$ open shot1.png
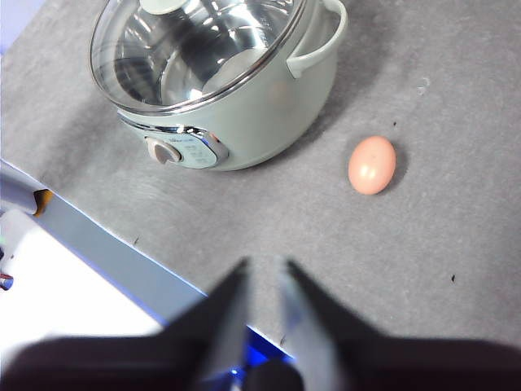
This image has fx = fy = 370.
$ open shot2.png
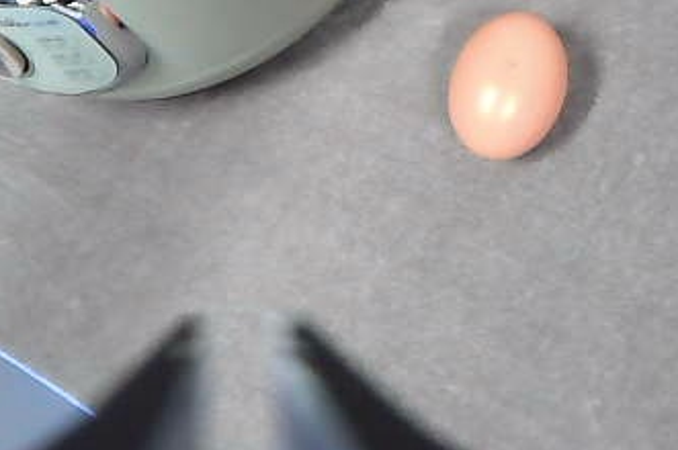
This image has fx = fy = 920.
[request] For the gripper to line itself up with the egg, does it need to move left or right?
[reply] Right.
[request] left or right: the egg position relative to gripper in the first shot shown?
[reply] Right.
